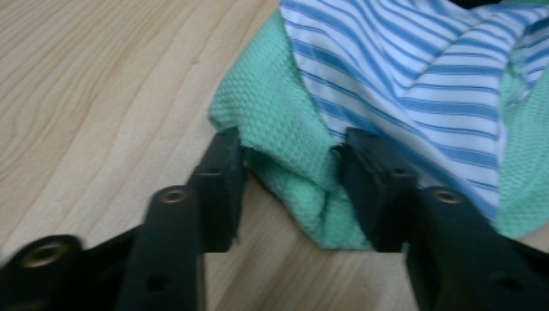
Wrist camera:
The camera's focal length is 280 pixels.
Need depth of the spot at (442, 188) from the camera. Answer in meters. Digits only.
0.073
Of the two, the spot at (224, 52) and the spot at (206, 156), which one is farther back?
spot at (224, 52)
Say the depth of the spot at (286, 198). Answer in meters. Digits only.
0.093
More than 0.08m between the camera and the spot at (448, 38)? Answer yes or no.
Yes.
Tell me the distance between the spot at (163, 220) and the spot at (286, 198). Answer in meters. Digits only.
0.042
